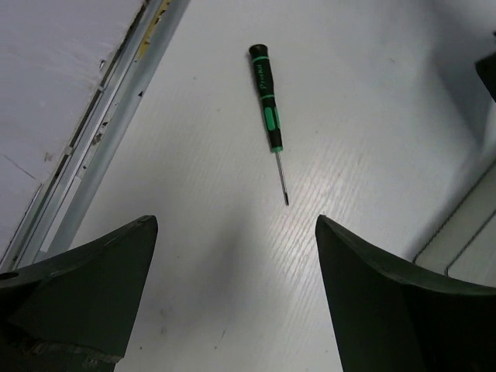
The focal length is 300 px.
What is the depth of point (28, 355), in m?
0.068
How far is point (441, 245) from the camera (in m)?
0.280
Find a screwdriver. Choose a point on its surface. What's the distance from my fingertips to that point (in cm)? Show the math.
Where the fingertips would meet: pixel (235, 224), depth: about 14.9 cm
Screwdriver: pixel (259, 52), depth: about 27.3 cm
Ahead = object depth - fingertip depth = 27.3 - 14.9 = 12.4 cm
Right of the fingertips: about 1.6 cm
Down from the fingertips: about -14.1 cm
Total distance = sqrt(ahead^2 + right^2 + down^2) = sqrt(12.4^2 + 1.6^2 + (-14.1)^2) = 18.8 cm
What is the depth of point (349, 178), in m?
0.283
